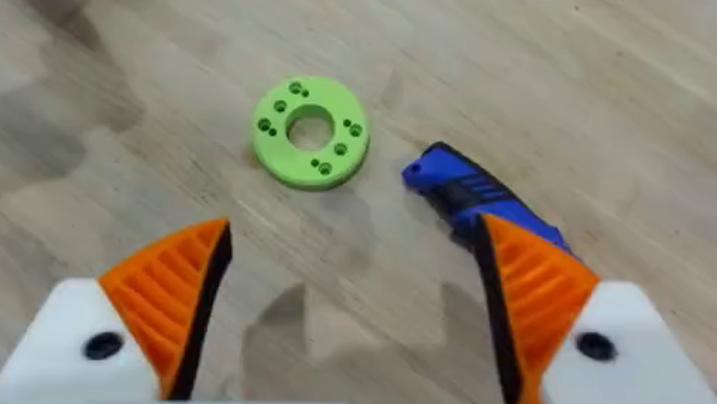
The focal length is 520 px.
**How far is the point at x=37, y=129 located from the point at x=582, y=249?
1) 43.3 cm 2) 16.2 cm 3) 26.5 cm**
1

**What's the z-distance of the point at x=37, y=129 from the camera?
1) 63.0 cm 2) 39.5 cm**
2

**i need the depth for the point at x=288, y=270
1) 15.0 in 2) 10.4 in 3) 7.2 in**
1

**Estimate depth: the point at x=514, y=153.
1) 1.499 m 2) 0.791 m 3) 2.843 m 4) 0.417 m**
4

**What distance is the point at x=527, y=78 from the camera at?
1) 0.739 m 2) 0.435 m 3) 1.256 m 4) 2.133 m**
2

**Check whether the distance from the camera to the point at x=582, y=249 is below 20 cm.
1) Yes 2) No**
2

